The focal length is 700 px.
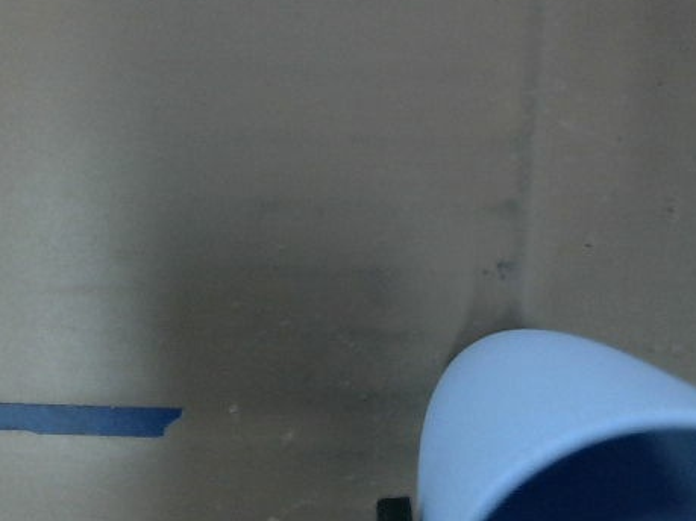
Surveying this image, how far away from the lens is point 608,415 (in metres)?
0.151

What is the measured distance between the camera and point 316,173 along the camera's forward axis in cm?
20.9

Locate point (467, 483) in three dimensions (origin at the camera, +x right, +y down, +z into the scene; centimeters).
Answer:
(2.5, 4.7, 14.4)

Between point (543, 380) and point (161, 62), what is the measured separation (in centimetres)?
13.9

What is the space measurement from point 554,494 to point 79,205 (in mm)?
167

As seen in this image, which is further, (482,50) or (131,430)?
(131,430)

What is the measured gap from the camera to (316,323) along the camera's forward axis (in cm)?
21.7

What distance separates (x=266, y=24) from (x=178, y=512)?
0.155 m

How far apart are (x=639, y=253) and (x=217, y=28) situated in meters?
0.141

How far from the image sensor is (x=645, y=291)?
0.690 feet

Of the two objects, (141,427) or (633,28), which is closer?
(633,28)

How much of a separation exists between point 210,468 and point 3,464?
0.217 ft

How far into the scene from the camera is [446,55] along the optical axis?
0.664 feet

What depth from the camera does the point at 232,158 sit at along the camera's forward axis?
0.210m

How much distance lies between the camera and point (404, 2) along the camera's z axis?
201 millimetres

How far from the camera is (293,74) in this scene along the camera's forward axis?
0.205m

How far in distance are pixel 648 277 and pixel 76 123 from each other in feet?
0.580

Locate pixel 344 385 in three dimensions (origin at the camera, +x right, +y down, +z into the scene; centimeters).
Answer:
(-0.1, 3.9, 21.9)

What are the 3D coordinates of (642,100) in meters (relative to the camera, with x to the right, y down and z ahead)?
(0.086, -0.047, 0.202)

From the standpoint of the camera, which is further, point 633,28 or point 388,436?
point 388,436

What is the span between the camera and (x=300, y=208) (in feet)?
0.693
